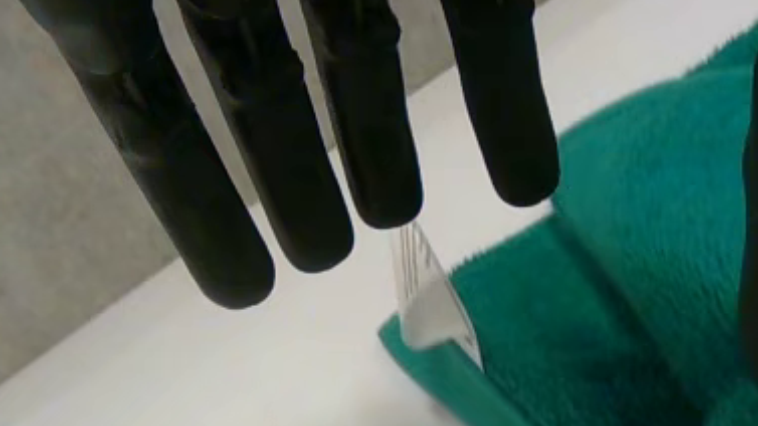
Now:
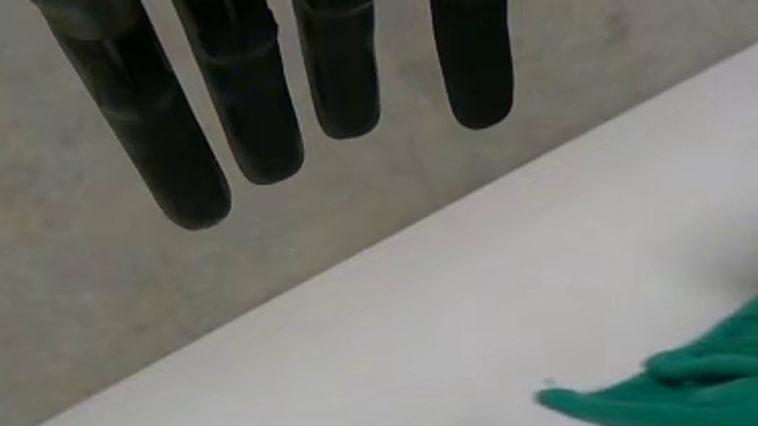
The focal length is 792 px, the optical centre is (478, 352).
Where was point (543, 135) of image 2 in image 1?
out of view
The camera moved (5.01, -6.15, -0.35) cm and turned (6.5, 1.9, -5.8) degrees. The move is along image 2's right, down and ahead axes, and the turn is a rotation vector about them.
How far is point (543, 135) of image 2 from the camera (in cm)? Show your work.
Match in image 1: out of view, so can't triangulate
Depth by eye ≈ 70.9 cm
